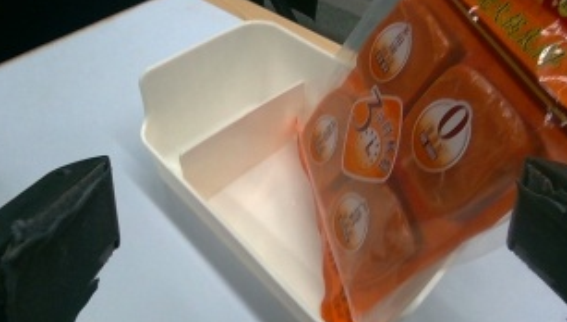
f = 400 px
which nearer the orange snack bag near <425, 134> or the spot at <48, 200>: The spot at <48, 200>
